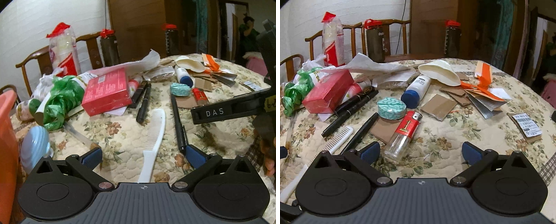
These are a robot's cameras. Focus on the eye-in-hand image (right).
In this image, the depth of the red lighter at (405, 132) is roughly 6 inches.
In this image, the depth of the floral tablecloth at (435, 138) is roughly 7 inches.
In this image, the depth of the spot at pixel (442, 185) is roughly 2 inches.
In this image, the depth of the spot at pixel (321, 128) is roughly 7 inches.
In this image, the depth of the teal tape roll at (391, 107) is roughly 8 inches.
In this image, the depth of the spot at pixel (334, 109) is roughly 8 inches.
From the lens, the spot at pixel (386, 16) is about 42 inches away.
